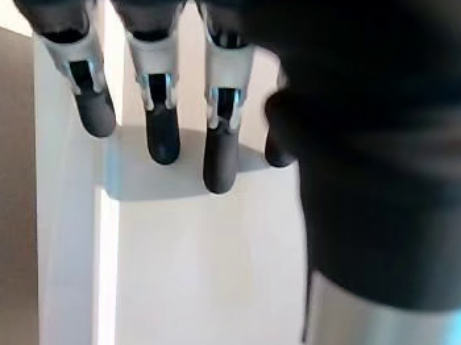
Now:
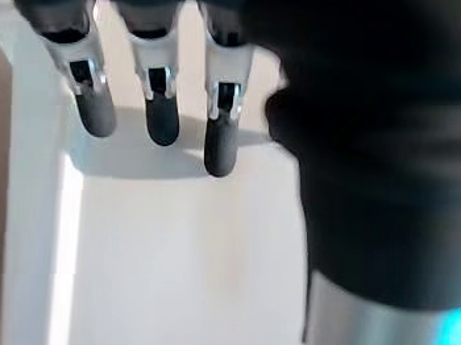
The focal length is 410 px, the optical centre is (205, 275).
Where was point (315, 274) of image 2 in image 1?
on the gripper
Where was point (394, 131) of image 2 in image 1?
on the gripper
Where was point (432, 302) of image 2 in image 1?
on the gripper
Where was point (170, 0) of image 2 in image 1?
on the gripper
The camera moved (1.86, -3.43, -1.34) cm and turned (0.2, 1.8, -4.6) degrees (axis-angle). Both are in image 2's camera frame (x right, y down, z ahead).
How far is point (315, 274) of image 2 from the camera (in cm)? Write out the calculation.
In image 1: it moves with the camera, so can't triangulate
Depth ≈ 7.0 cm
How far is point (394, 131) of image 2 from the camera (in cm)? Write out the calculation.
In image 1: it moves with the camera, so can't triangulate
Depth ≈ 5.0 cm
